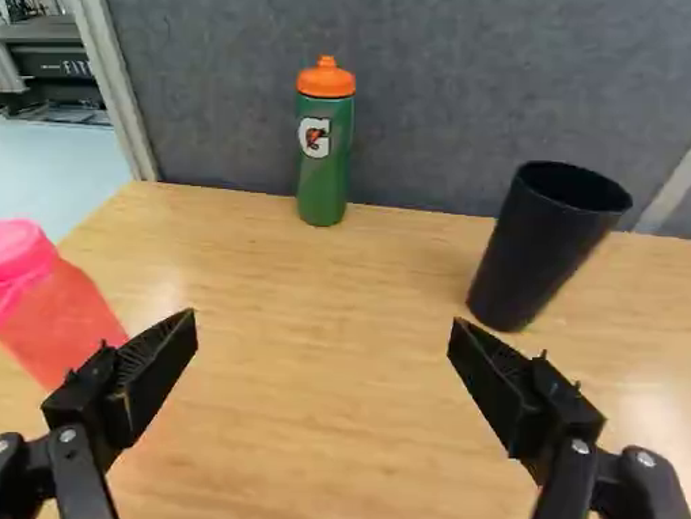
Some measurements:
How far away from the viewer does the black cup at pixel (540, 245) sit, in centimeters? 27.7 cm.
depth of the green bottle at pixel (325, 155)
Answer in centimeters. 41.6 cm.
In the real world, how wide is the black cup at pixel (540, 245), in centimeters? 8.6 cm.
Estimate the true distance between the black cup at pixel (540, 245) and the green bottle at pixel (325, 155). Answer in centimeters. 25.9 cm.
